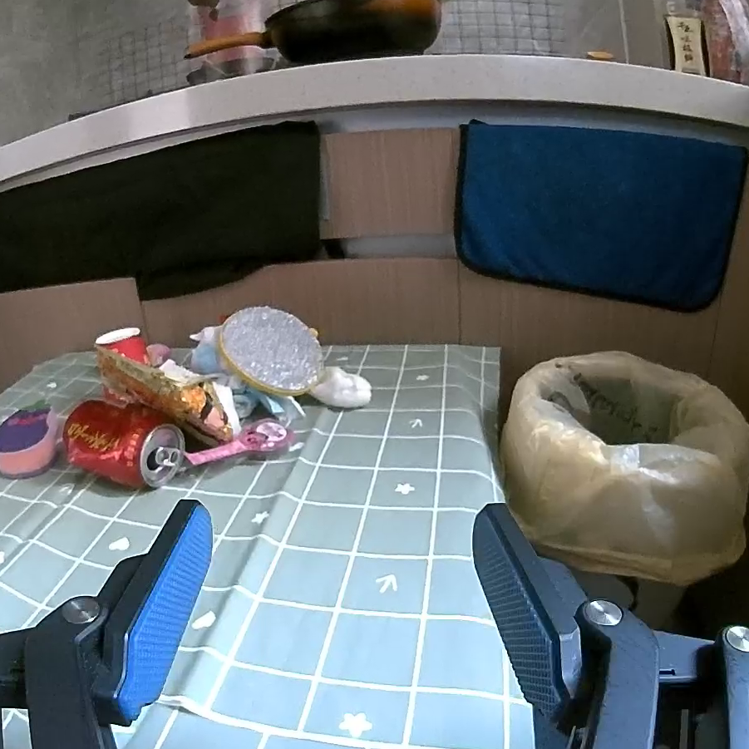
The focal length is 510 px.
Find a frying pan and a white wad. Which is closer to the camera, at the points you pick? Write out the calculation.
Frying pan: pixel (355, 24), depth ≈ 64.8 cm
White wad: pixel (347, 387), depth ≈ 49.0 cm
Depths: 49.0 < 64.8
Closer: white wad
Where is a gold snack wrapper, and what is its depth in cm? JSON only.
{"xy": [172, 394], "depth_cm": 37.4}
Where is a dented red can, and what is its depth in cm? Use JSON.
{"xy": [122, 454], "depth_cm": 36.8}
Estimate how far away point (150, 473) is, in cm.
38.2
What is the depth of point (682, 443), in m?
0.35
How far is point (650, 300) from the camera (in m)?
0.55
